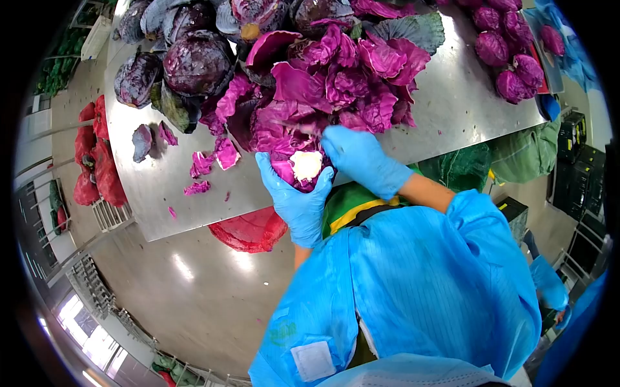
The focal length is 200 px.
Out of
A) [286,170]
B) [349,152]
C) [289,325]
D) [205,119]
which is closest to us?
[289,325]

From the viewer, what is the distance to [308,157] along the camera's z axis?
0.296 meters

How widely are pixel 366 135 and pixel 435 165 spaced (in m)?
0.872

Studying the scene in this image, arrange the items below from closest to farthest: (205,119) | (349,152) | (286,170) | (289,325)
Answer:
(289,325) < (349,152) < (286,170) < (205,119)

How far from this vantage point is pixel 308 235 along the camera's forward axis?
1.043 ft

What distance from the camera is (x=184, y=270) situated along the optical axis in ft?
5.009

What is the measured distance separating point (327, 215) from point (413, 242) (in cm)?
23.6

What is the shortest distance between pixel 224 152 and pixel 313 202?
0.240m

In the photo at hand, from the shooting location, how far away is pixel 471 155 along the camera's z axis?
0.797 metres

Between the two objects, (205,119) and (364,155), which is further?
(205,119)

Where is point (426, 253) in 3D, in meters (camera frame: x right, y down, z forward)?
(0.121, 0.069, 0.184)

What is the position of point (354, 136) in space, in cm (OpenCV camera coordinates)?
(5.8, -8.0, 28.6)

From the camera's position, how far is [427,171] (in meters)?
1.043

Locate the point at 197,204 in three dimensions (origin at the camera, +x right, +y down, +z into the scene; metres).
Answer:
(-0.312, 0.039, 0.460)

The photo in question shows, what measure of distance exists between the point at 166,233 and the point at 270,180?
47.6 centimetres

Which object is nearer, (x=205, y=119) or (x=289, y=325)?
(x=289, y=325)

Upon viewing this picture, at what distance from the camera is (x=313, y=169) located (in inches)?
11.83

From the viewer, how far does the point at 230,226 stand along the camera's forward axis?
1.372 metres

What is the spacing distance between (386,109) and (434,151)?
163 mm

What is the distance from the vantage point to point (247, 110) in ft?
1.197

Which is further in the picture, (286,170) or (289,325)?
(286,170)

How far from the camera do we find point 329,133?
0.969ft

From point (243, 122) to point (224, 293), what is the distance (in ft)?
6.085
